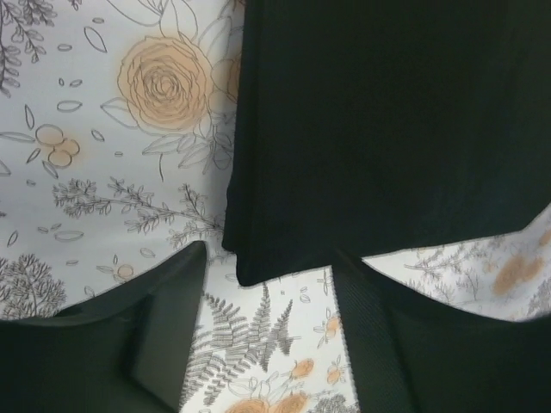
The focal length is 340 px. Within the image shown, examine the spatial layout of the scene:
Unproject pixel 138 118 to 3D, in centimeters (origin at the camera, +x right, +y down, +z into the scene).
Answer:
(-5.6, -4.0, 14.5)

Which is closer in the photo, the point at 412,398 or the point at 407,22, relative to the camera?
the point at 412,398

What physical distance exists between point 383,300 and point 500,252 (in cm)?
29.8

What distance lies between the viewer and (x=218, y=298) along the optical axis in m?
0.199

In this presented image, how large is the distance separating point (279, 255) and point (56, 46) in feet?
0.441

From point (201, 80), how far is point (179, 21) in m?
0.024

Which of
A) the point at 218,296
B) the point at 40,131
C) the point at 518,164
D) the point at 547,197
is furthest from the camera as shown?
the point at 547,197

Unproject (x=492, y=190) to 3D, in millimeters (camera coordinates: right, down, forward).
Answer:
(159, -14, 238)

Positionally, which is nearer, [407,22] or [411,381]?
[411,381]

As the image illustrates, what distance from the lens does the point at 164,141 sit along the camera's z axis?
0.503 feet

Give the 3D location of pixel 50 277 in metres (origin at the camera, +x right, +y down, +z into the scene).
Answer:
(-0.102, 0.032, 0.155)

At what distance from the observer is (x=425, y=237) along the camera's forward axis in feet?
0.756

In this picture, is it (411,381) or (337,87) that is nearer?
(411,381)

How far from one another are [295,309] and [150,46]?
0.176m

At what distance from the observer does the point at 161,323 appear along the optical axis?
0.096 metres

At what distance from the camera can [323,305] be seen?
0.239 m

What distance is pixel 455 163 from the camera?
209 millimetres

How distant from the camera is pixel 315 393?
0.909 feet

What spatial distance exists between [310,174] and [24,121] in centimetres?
12.4

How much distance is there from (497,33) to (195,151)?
0.180m

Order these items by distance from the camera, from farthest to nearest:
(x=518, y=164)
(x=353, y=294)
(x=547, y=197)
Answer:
1. (x=547, y=197)
2. (x=518, y=164)
3. (x=353, y=294)

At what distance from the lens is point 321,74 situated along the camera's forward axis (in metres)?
0.155

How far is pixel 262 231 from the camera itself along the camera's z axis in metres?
0.174
